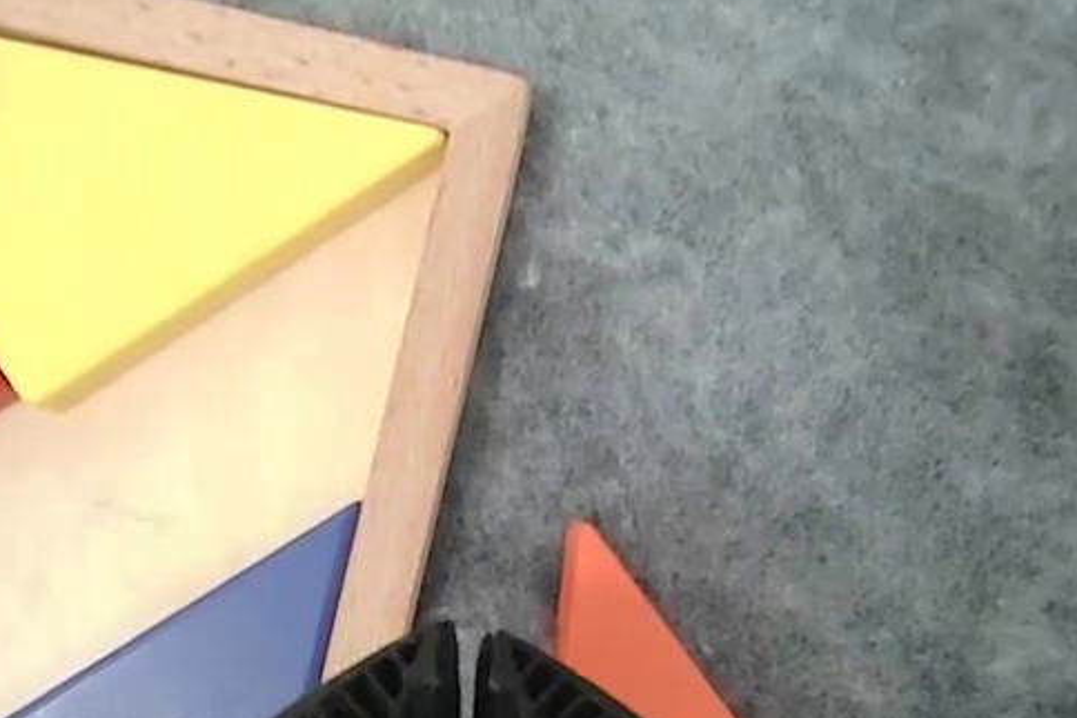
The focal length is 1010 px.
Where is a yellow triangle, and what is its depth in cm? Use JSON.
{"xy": [92, 198], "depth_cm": 14.2}
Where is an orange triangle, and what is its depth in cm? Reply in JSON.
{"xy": [615, 641], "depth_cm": 14.0}
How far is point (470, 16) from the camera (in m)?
0.154
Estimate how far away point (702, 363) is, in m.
0.152
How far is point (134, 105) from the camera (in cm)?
14.2
